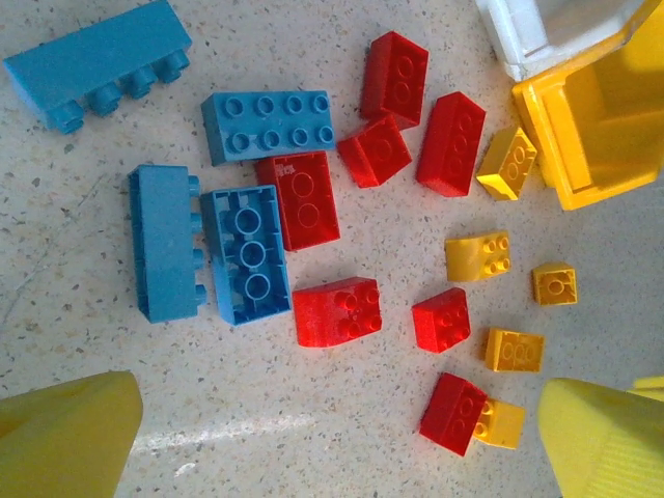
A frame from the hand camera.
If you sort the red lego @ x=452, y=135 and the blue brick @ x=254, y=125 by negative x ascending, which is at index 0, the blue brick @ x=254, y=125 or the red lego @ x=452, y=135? the red lego
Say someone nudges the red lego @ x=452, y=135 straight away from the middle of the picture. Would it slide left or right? right
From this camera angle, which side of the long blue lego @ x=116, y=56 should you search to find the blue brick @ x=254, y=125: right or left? right
